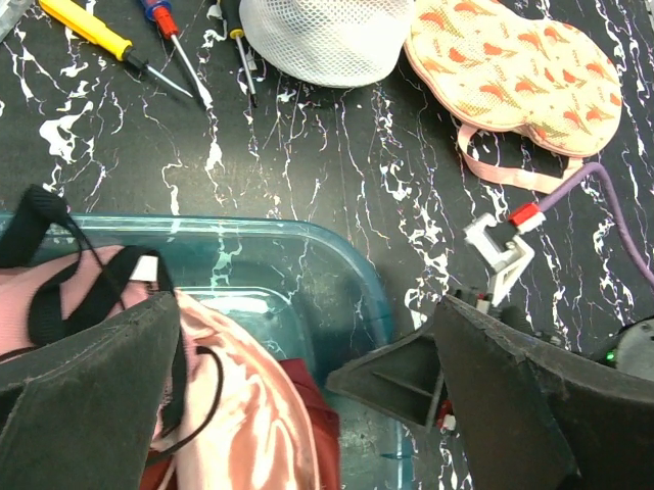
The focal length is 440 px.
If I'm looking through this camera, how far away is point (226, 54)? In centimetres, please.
approx. 43 centimetres
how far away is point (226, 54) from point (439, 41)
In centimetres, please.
approx. 23 centimetres
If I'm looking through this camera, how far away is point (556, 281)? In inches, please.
approx. 20 inches
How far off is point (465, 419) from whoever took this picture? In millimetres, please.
approx. 120 millimetres
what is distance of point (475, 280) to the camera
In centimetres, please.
approx. 47 centimetres
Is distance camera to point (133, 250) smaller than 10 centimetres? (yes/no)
no
